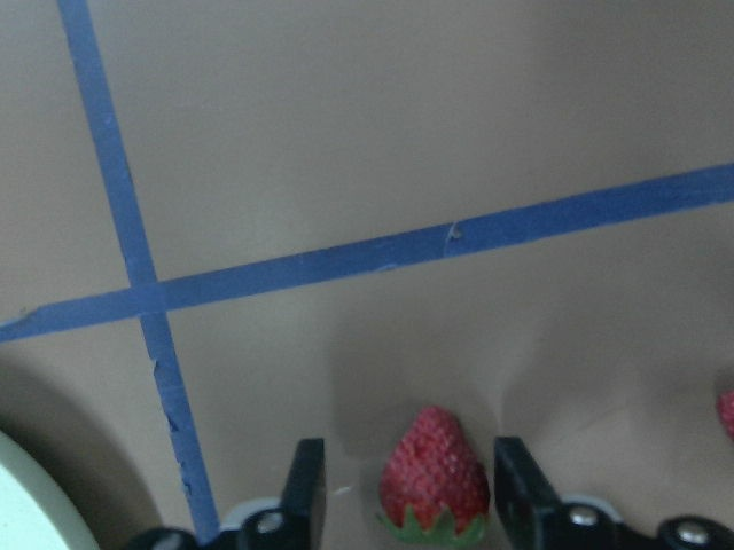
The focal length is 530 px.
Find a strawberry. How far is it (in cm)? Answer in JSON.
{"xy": [434, 487], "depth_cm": 13.9}
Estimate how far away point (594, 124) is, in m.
0.14
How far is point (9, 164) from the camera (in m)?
0.17
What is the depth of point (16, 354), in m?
0.18
